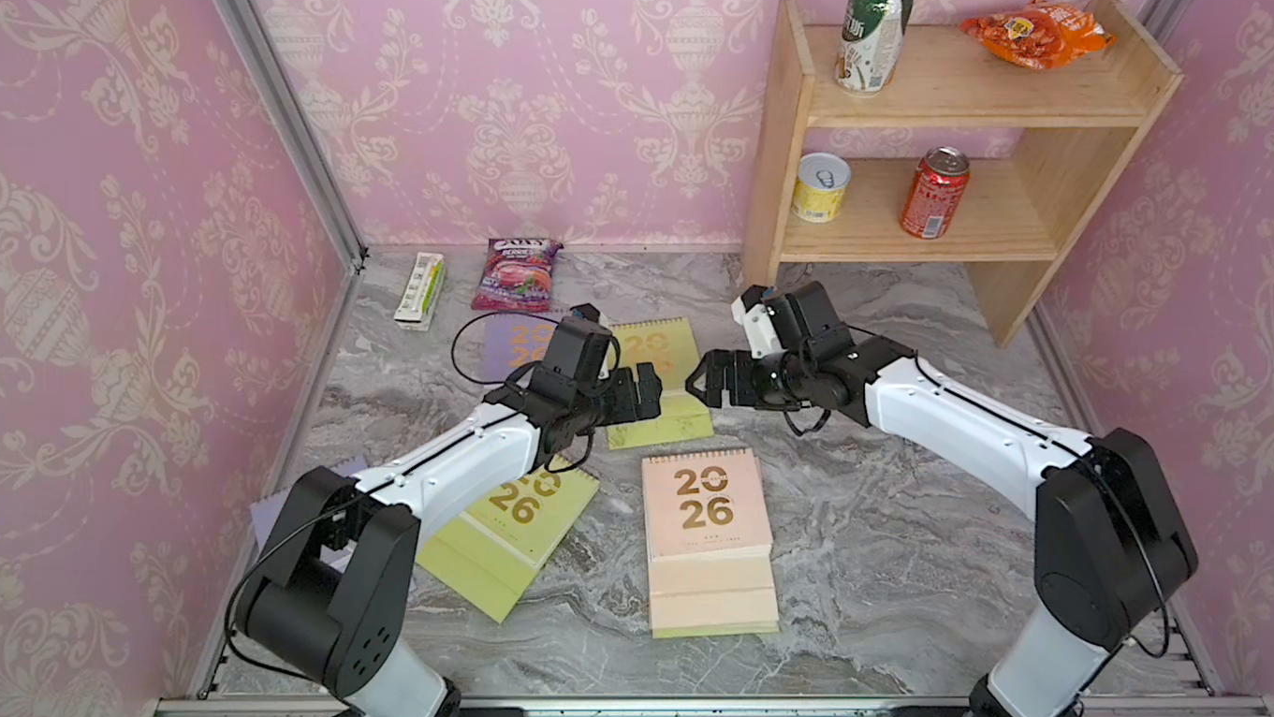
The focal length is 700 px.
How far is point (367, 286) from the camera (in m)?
1.182
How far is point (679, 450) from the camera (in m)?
0.988
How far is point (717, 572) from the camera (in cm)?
85.2
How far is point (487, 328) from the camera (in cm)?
111.5
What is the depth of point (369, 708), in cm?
55.8
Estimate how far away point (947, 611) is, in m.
0.847
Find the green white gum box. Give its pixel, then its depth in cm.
(417, 302), 109.5 cm
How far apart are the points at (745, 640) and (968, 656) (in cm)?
25.9
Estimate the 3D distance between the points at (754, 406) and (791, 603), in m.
0.259
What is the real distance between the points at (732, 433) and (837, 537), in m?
0.198
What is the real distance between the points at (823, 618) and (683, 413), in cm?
32.8
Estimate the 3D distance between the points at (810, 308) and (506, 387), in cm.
31.3
